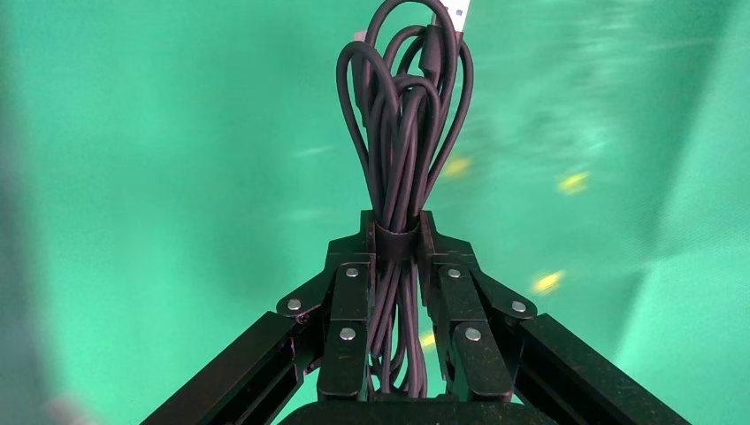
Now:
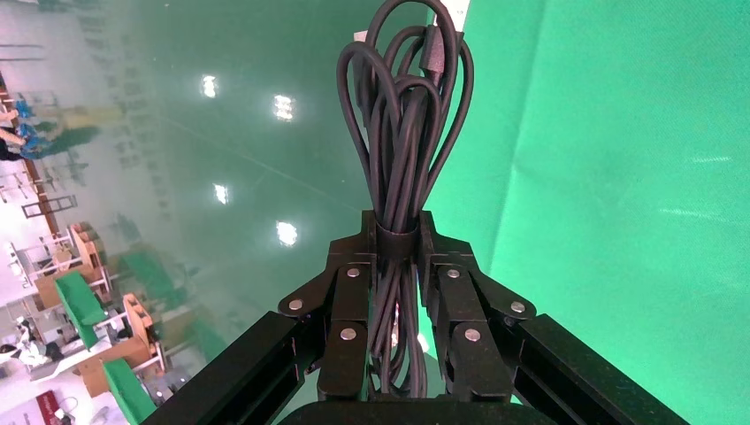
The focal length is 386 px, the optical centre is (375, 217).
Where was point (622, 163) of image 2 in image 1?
[318, 162]
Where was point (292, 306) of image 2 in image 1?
on the gripper
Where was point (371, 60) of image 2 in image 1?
moved
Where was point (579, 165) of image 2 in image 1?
[283, 169]
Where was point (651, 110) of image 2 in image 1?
[330, 103]
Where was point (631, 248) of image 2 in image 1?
hidden
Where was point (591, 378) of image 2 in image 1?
on the gripper
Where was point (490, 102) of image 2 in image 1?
[186, 107]
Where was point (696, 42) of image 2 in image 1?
[348, 33]
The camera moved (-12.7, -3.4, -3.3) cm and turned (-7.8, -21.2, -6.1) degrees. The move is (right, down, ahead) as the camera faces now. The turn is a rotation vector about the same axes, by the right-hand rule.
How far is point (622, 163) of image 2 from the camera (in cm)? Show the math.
Match in image 1: (318, 162)
Lens distortion: small
With the camera's turn undone = (318, 162) rotated by (7.8, 21.2, 6.1) degrees = (473, 107)
Parallax in x = 473 - 622 = -149 px
Pixels from centre = 473 - 375 = 98 px
Depth = (focal length * move right - pixels from centre * move ahead) / parallax = (386 * (-12.7) - 98 * (-3.3)) / (-149) = (-4902.2 - (-323.4)) / (-149) = -4578.8 / (-149) = 30.7 cm
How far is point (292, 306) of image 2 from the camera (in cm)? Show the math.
Match in image 1: it moves with the camera, so can't triangulate
Estimated depth ≈ 11.0 cm
